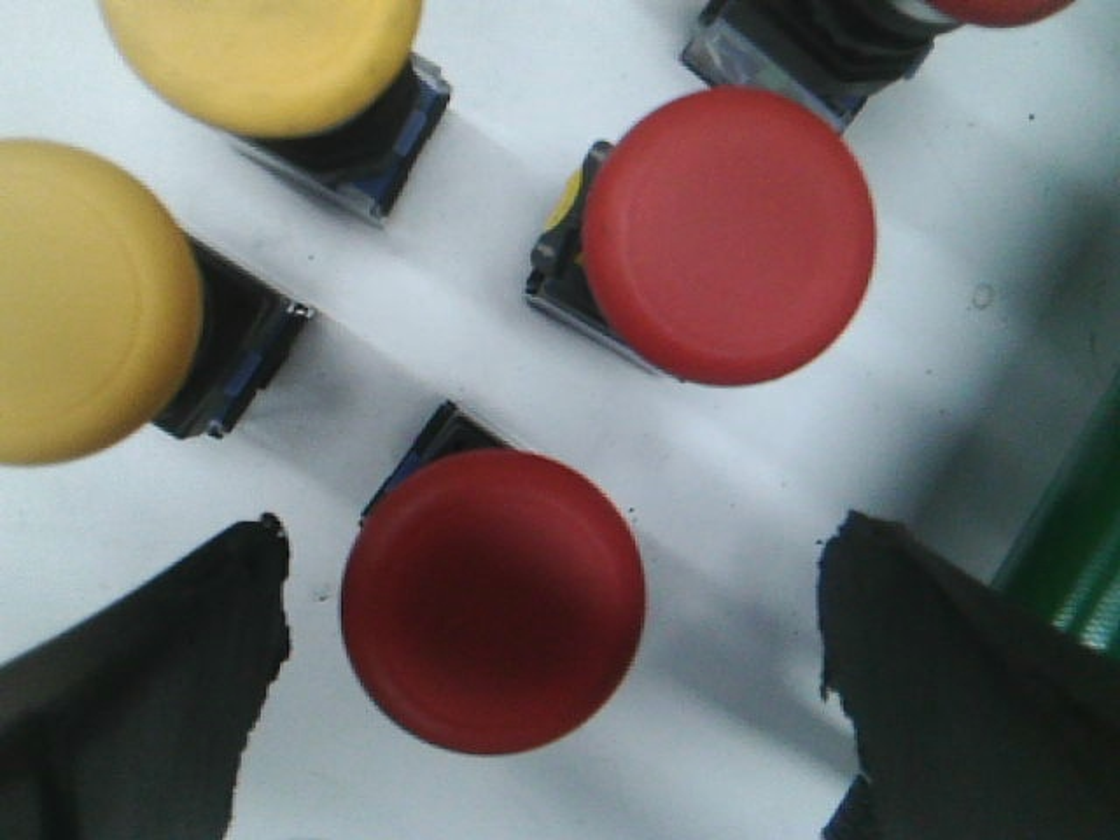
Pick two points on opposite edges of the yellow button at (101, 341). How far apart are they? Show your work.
Physical size ≈ 3.3 cm
Endpoints: (101, 160), (101, 447)
Size in pixels = 447 − 160 = 287 px
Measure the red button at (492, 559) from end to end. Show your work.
Physical size ≈ 3.7 cm
Endpoints: (492, 450), (492, 753)
Size in pixels = 753 − 450 = 303 px
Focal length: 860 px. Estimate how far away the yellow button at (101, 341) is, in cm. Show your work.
Depth = focal length × physical size / size in pixels = 860 × 3.3 / 287 = 9.9 cm
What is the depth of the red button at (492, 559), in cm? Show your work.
Depth = focal length × physical size / size in pixels = 860 × 3.7 / 303 = 10.5 cm
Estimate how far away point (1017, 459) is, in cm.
19.5
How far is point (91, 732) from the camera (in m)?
0.07
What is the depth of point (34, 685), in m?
0.07
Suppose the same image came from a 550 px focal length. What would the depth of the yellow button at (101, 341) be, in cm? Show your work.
Depth = focal length × physical size / size in pixels = 550 × 3.3 / 287 = 6.3 cm
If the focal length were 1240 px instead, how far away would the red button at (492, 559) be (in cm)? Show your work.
Depth = focal length × physical size / size in pixels = 1240 × 3.7 / 303 = 15.1 cm
